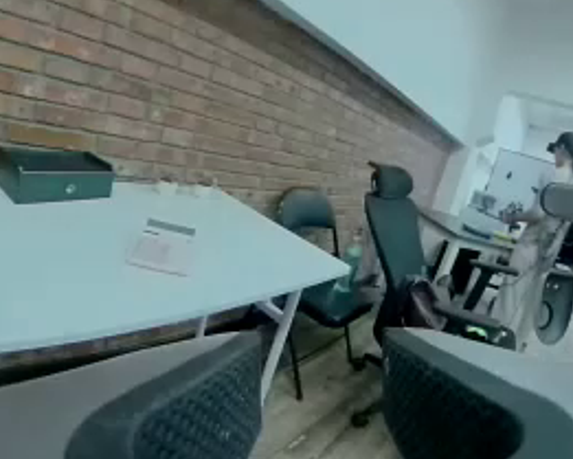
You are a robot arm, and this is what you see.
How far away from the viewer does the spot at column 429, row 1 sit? Looks like 58.9in.
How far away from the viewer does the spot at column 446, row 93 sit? Looks like 83.7in.
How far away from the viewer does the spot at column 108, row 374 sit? Looks like 3.4in.
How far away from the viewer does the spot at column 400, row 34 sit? Looks like 56.3in.
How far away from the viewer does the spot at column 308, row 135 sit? Looks like 58.8in.
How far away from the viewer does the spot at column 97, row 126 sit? Looks like 33.5in.
